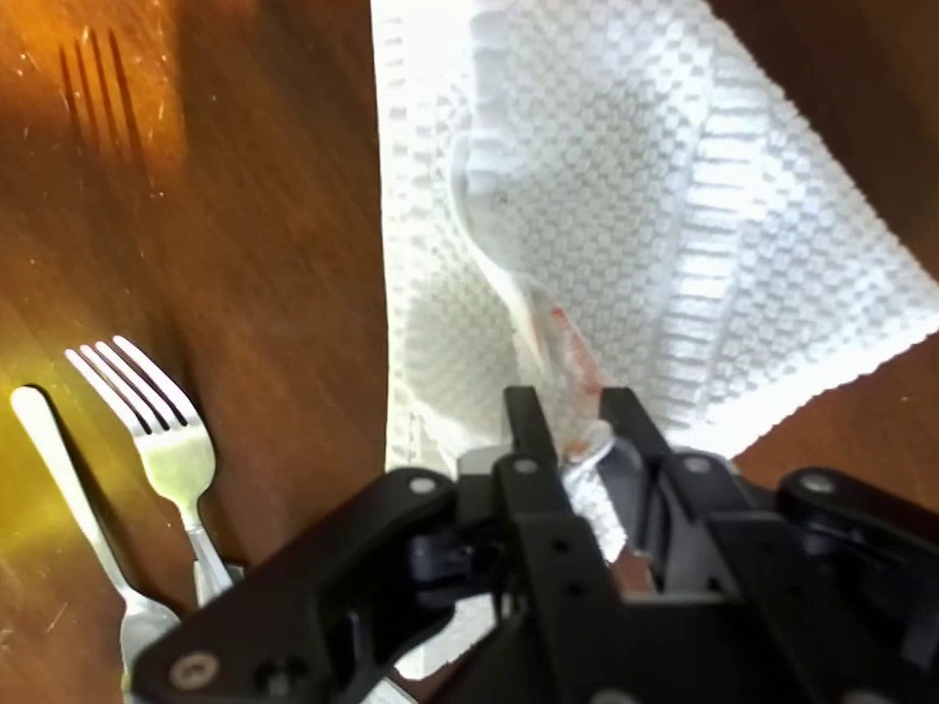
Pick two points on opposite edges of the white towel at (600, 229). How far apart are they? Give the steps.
Real span: about 12.6 cm
Endpoints: (383, 236), (882, 220)
Span in the image = sqrt((882 - 383)^2 + (236 - 220)^2) = 499 px
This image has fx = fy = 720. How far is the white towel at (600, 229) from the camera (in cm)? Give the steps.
Distance from the camera = focal length * real span / span in the image = 720 * 12.6 / 499 = 18.2 cm
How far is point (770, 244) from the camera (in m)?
0.171
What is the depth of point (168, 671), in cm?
8.1
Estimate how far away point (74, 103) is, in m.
0.220
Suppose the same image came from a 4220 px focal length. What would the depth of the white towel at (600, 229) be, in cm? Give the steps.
Distance from the camera = focal length * real span / span in the image = 4220 * 12.6 / 499 = 106.6 cm
